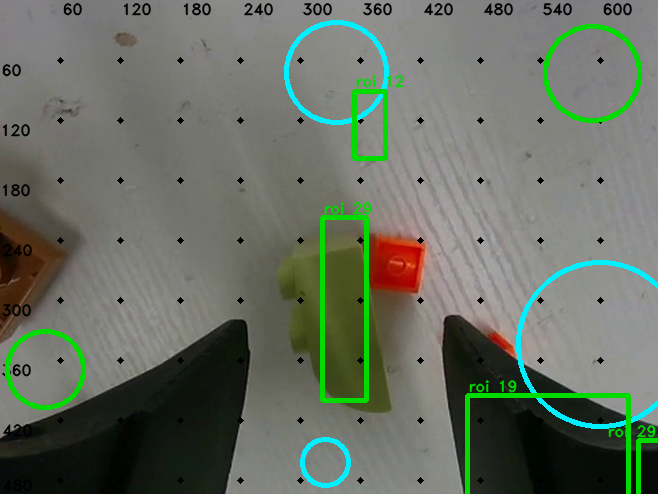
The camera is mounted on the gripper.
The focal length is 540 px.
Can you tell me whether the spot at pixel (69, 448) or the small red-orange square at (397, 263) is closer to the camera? The spot at pixel (69, 448) sits closer.
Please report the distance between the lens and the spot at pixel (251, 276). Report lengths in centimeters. 17.1 centimetres.
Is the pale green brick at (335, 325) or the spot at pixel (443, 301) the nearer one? Pretty sure it's the pale green brick at (335, 325).
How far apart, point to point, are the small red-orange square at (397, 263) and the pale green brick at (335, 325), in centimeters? Close to 3.4 centimetres.
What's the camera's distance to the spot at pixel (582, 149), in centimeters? Close to 16.8 centimetres.
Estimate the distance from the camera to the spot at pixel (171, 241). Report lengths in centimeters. The spot at pixel (171, 241) sits about 16.9 centimetres away.
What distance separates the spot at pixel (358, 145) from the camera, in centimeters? I'd estimate 16.6 centimetres.
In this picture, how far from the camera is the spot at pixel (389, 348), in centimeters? 17.6 centimetres.
